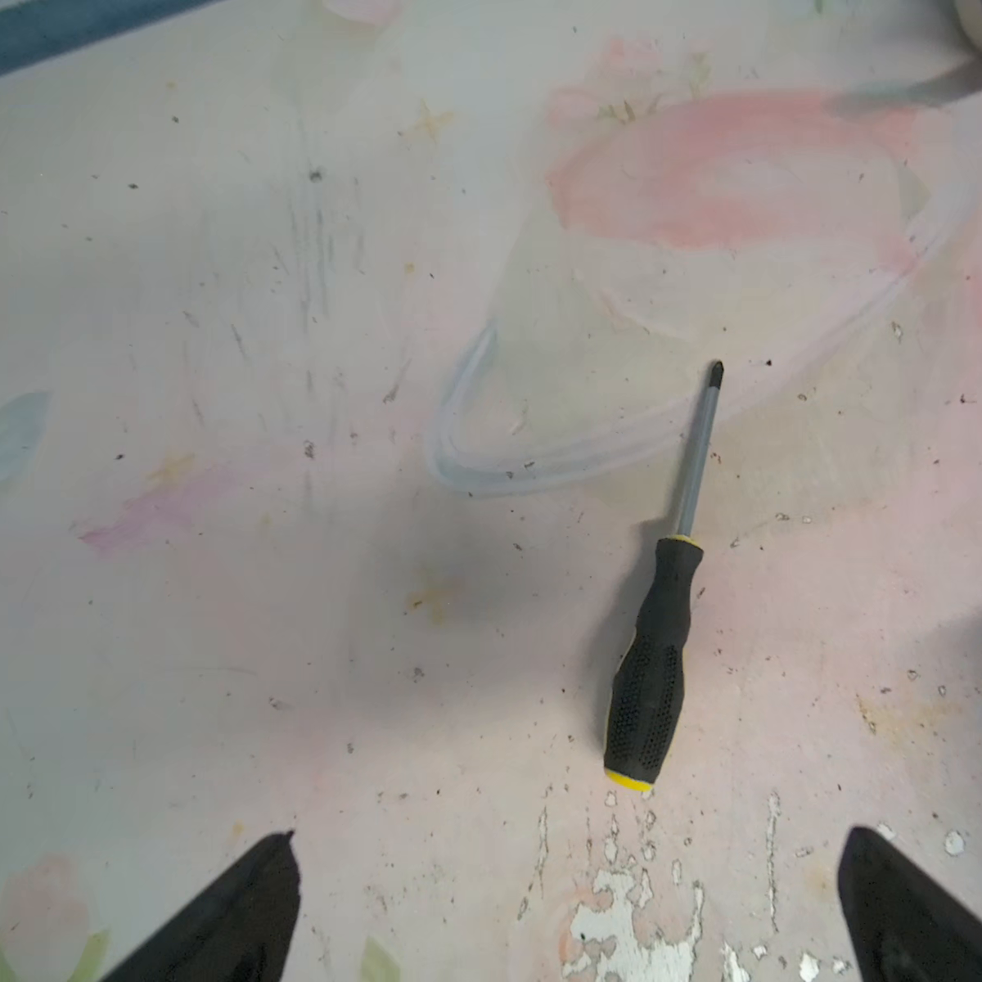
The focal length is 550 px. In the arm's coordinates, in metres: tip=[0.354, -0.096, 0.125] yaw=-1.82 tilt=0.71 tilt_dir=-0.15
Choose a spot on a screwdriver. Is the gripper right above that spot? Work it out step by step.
Screwdriver: at (656, 612)
Spot straight below the gripper: (590, 743)
Gap right in the picture: about 0.025 m
Gap up in the picture: about 0.043 m
Picture right, in the arm's axes = (cos(yaw), sin(yaw)) = (cos(-1.82), sin(-1.82)) = (-0.247, -0.969)
Picture up, in the arm's axes = (-sin(yaw), cos(yaw)) = (0.969, -0.247)
Move = gap right * picture right + gap up * picture up = 0.025 * (-0.247, -0.969) + 0.043 * (0.969, -0.247) = (0.035, -0.035) m
New position = tip + move = (0.354, -0.096) + (0.035, -0.035) = (0.389, -0.131) m
Length of the move = sqrt(0.035^2 + (-0.035)^2) = 0.049 m
Lined up (within 0.02 m)? 0.049 >= 0.02, so no
